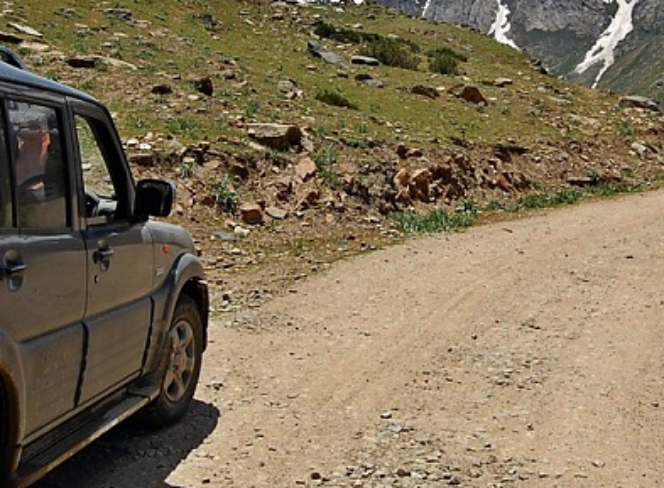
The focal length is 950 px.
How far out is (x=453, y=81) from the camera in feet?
94.9

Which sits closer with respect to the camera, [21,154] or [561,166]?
[21,154]

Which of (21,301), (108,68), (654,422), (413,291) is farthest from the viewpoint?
(108,68)

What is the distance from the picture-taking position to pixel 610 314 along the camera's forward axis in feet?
36.6

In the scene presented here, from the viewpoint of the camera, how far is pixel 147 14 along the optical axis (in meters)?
29.4

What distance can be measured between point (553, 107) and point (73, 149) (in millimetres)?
24482

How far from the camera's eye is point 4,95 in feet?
17.3

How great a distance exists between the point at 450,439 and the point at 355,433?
0.72 m

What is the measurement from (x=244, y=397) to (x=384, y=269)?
18.4 feet

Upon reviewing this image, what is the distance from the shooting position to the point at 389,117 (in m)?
22.5

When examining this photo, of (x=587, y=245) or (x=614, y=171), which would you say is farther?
(x=614, y=171)

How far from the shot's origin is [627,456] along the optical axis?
22.8 ft

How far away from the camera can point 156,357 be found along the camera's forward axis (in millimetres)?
6962

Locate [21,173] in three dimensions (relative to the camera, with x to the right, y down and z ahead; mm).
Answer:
(-1669, -393, 5311)

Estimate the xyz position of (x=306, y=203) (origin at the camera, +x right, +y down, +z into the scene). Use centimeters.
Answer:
(-42, -71, 1642)

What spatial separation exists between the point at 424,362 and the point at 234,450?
8.80ft

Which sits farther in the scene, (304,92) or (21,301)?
(304,92)

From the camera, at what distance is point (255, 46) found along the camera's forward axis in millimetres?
28054

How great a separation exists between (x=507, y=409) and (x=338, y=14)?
113ft

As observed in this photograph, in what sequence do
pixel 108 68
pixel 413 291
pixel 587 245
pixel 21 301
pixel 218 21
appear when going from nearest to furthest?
pixel 21 301 < pixel 413 291 < pixel 587 245 < pixel 108 68 < pixel 218 21

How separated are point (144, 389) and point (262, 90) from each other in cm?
1611

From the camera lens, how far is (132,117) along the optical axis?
18055 mm

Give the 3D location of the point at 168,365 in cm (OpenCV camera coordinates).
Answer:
(-120, 89, 729)
